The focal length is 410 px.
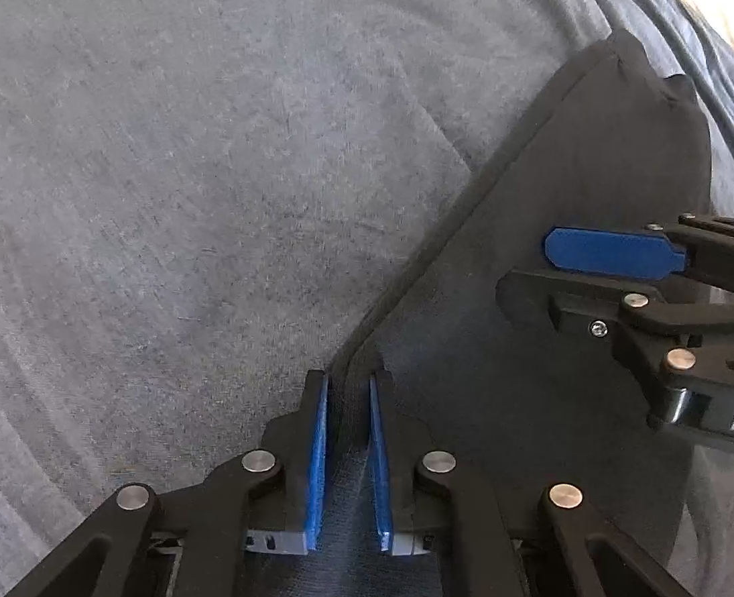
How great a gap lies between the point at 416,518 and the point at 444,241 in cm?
10.5

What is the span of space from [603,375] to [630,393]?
1.7cm

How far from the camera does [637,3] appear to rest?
11.78 inches

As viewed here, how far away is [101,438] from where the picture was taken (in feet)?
0.352

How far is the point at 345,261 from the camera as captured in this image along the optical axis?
14.6 cm

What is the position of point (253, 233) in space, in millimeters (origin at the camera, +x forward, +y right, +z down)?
(139, -40, -23)

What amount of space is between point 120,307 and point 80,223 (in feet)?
0.121

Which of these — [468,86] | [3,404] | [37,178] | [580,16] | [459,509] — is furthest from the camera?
[580,16]

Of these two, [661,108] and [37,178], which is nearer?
[37,178]

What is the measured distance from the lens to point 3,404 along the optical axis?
3.84 inches

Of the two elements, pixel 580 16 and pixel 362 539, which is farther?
pixel 580 16

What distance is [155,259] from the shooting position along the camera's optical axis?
12.7 centimetres

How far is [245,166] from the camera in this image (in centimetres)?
14.4

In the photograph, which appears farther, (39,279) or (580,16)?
(580,16)

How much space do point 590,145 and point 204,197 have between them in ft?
0.602

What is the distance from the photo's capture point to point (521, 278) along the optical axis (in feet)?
0.402

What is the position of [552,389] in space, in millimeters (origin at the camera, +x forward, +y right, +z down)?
(150, 73, 36)

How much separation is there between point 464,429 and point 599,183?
0.437 ft

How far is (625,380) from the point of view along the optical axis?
155 mm

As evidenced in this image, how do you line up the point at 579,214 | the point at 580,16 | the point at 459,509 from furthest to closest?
the point at 580,16 > the point at 579,214 > the point at 459,509

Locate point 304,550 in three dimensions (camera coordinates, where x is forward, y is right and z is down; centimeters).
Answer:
(6.8, -1.1, 4.8)

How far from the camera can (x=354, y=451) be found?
0.387 ft

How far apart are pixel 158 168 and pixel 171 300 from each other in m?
0.052
